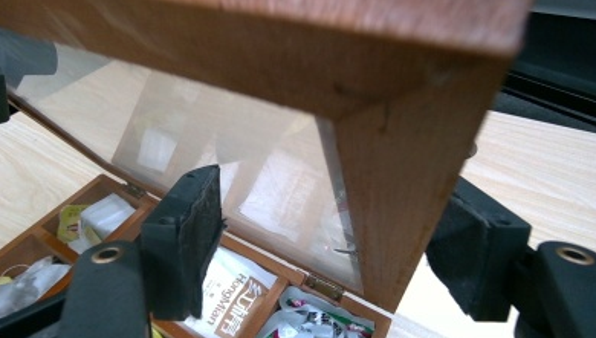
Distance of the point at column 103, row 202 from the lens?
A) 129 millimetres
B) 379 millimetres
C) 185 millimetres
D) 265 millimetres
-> D
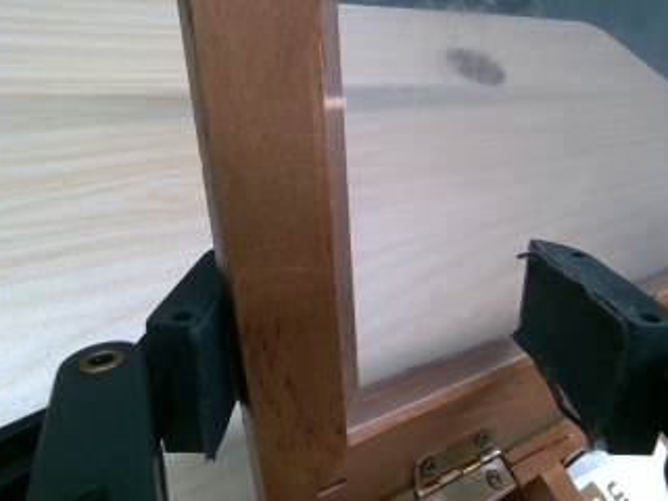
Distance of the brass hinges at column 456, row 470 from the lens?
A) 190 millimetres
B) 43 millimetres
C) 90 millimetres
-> C
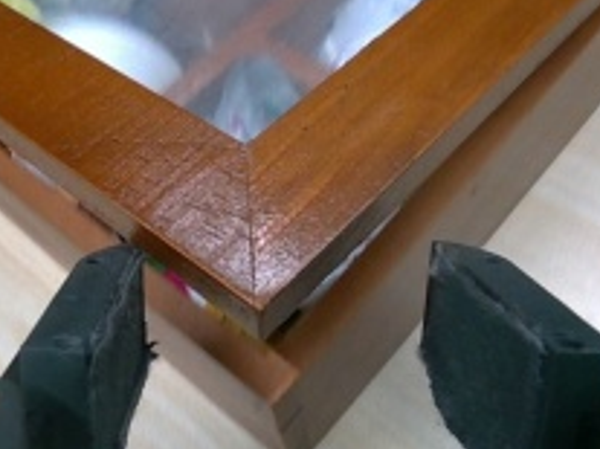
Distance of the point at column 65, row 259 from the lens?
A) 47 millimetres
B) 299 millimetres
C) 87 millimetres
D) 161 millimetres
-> D
